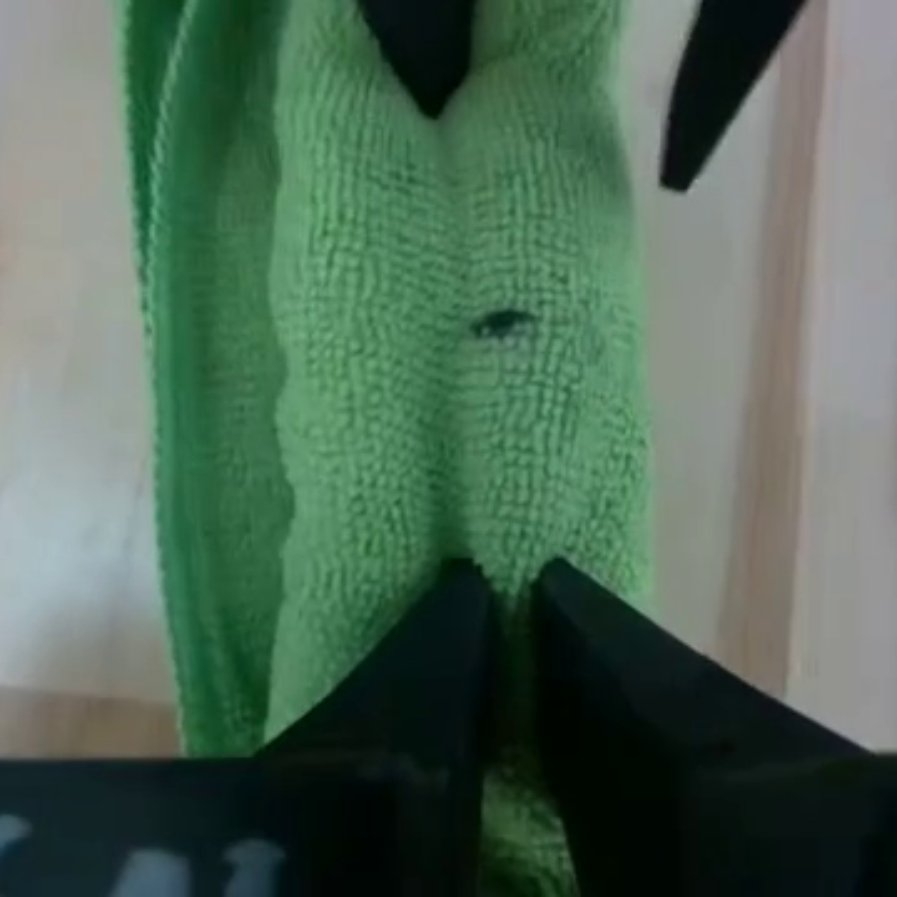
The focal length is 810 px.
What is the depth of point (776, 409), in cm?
13.4
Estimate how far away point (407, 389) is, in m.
0.102
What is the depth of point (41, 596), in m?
0.121
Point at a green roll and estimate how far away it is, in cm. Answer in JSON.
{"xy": [482, 539], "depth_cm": 10.0}
